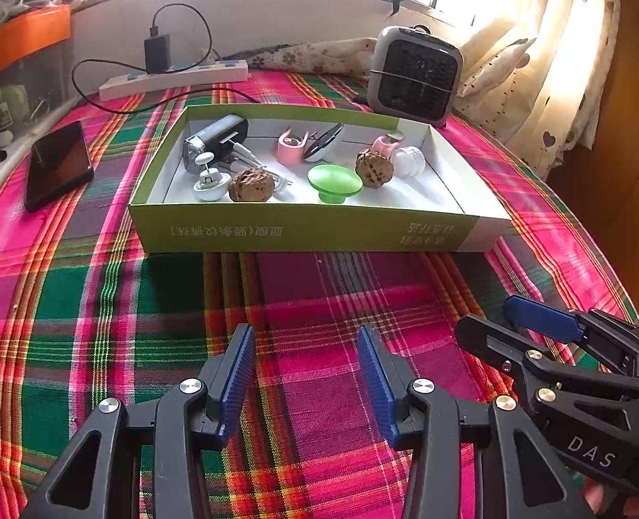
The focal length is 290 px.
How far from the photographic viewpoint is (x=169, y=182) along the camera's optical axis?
180 millimetres

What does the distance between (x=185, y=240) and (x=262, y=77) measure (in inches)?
15.86

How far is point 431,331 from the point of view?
14.4 cm

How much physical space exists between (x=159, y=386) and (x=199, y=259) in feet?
0.242

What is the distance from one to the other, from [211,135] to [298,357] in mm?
167

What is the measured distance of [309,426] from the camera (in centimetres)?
10.4

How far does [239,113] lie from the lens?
0.223 metres

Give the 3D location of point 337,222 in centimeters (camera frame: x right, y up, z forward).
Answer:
(0.9, 1.9, 14.8)

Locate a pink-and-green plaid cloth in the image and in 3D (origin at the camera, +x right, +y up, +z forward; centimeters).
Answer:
(119, 315), at (-10.1, -2.9, 11.8)

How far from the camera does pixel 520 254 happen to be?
0.206m

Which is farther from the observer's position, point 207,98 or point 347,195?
point 207,98

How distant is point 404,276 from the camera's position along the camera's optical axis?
166 millimetres

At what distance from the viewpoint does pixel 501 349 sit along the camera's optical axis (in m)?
0.102

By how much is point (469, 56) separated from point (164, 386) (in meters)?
0.708

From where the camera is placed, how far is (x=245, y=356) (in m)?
0.098

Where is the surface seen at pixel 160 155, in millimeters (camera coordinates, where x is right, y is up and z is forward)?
(-103, 69, 158)

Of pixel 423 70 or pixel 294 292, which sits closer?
pixel 294 292

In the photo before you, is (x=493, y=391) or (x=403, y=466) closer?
(x=403, y=466)
